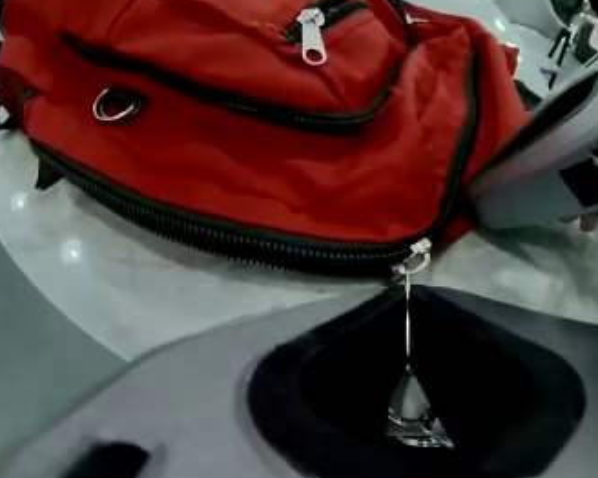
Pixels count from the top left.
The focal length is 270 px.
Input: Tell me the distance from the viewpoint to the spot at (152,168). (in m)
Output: approx. 0.140 meters
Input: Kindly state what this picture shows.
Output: The picture shows a red bag with black zippers on a pale surface, with grey gripper parts close to one of its zipper pulls.
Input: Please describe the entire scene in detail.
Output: A red bag with black zippers and silver-coloured zipper pulls lies on a pale, glossy surface. In the foreground, a grey gripper part with a dark opening is positioned near the end of the lower zipper, where a shiny metallic piece hangs from the pull. Another grey part is visible at the right edge, beside the bag.
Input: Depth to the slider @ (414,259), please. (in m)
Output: approx. 0.124 meters
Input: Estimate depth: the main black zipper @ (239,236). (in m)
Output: approx. 0.120 meters
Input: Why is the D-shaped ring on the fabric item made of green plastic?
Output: The ring is not green plastic; it is silver-coloured and looks metallic.
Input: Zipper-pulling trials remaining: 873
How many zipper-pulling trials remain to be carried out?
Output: 873 trials.
